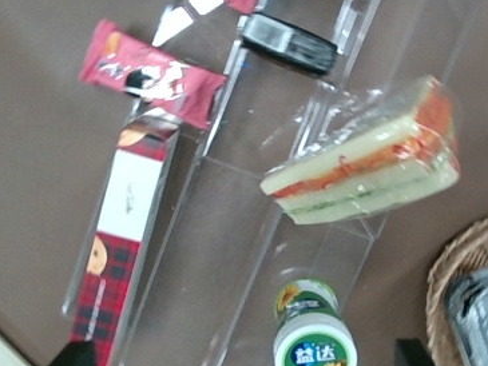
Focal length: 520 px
My fingers vs the red biscuit box near (116, 261): how far apart, left to right, in inches? Round it. Don't use digits. Left five inches.
Vertically, in the tool's frame, how far is it from the tool tip's line to the green-lidded cup near (317, 355), in inches? Round it. Don't use digits. Down four inches.
remaining end effector advance to the green-lidded cup near (317, 355), in inches? Round it. Don't use digits. Seven inches.
How deep is the red biscuit box near (116, 261) relative to the fingertips, in the gripper's pointing direction, in inches? Round it. Don't use digits. Eleven inches.
am i left of the green-lidded cup near (317, 355)
Write 1 for yes and 0 for no. 1
